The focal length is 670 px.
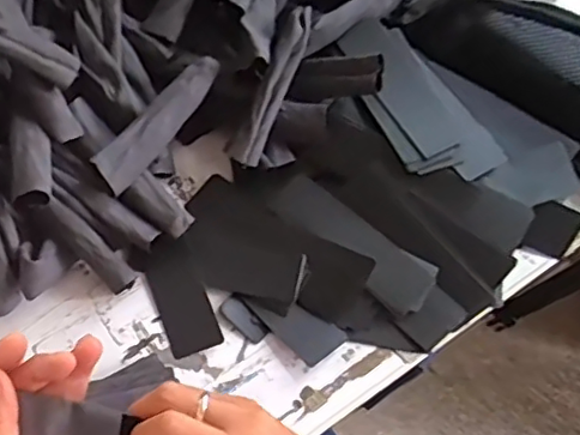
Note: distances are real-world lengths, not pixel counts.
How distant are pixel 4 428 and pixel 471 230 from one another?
1.455 feet

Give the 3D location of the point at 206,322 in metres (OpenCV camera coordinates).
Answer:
(-0.073, 0.091, 0.569)

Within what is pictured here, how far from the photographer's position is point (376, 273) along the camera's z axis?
0.599 meters

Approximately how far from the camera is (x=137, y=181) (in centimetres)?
56.6

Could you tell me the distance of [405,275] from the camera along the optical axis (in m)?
0.607

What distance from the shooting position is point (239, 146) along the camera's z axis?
1.995 ft

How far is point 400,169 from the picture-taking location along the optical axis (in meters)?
0.634

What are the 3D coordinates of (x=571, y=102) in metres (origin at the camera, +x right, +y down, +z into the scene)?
(0.257, -0.107, 0.733)

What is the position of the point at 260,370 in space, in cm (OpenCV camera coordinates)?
(-2.7, 12.9, 56.4)

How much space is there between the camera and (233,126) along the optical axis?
25.77 inches

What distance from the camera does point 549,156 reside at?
67.6cm

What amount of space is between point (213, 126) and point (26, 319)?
0.257 meters

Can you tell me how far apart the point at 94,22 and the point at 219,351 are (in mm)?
314

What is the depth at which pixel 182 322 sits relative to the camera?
0.568m

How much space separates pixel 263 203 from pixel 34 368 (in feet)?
1.091

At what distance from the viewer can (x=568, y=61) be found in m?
0.715

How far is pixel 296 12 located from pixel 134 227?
0.243 meters
